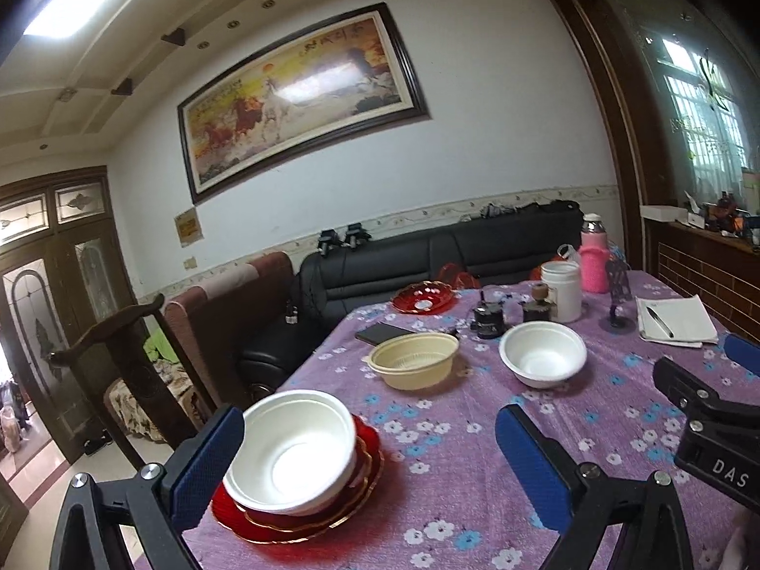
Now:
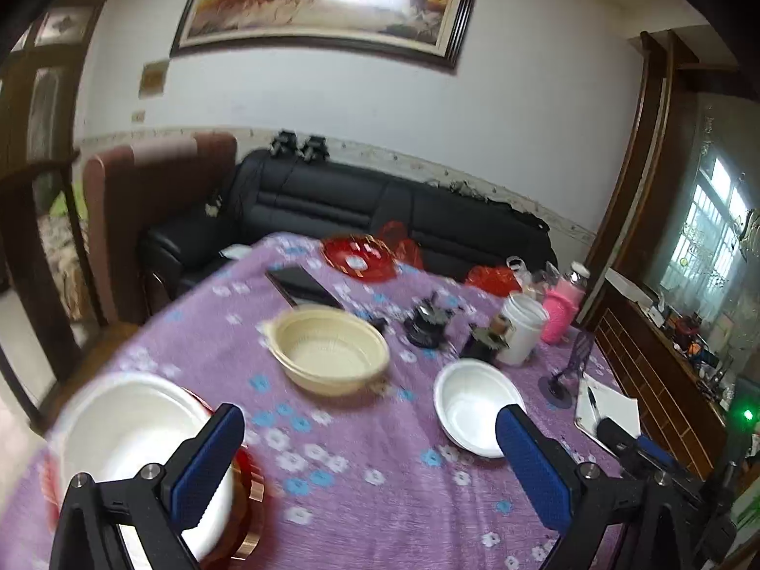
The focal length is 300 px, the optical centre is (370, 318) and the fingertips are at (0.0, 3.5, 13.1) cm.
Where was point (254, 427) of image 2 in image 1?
[373, 425]
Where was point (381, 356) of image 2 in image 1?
[453, 347]
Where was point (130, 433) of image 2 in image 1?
[277, 444]
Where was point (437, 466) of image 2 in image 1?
[523, 405]
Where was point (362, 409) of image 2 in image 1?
[454, 389]
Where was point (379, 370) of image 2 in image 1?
[452, 353]
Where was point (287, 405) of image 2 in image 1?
[396, 405]
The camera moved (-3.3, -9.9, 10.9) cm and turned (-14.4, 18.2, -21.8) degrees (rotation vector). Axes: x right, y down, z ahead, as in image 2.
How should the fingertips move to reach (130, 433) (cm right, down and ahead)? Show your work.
Same point in image 1: (277, 444)
Lens distortion: too large to triangulate
Estimated depth ≈ 18.7 cm
Right of the camera ≈ -21.2 cm
Down from the camera ≈ 10.2 cm
Offset = (right, down, depth) - fingertips = (-21.2, 10.2, 18.7) - (0.0, 3.5, 13.1) = (-21.2, 6.7, 5.6) cm
Between the fingers? no
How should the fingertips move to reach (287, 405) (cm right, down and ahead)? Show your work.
Same point in image 1: (396, 405)
Lens distortion: small
Without the rotation = (396, 405) rotated by (14.4, -18.2, 21.8) degrees = (282, 315)
Disparity in y = 315 - 405 = -90 px
Pixels from centre = 315 - 318 = -3 px
Depth = (focal length · move down - pixels from centre · move ahead) / disparity = (300 · (-9.9) - (-3) · 10.9) / (-90) = (-2970 - (-32.7)) / (-90) = -2937.3 / (-90) = 32.6 cm
Right of the camera ≈ -9.5 cm
Down from the camera ≈ 10.1 cm
Offset = (right, down, depth) - fingertips = (-9.5, 10.1, 32.6) - (0.0, 3.5, 13.1) = (-9.5, 6.6, 19.5) cm
Between the fingers? no
